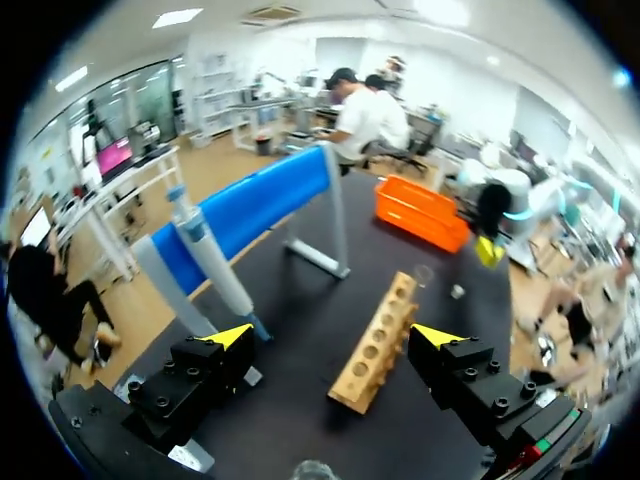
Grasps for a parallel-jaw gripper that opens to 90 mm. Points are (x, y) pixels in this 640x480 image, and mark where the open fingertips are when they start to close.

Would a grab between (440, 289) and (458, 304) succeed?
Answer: No

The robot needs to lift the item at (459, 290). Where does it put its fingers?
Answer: [[447, 285], [462, 301]]

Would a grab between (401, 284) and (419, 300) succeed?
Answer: Yes

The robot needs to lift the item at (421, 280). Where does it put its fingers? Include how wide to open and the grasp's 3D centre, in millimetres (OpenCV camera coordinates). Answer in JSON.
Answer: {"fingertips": [[402, 278], [426, 298]], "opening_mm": 39, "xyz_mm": [102, 46, 241]}

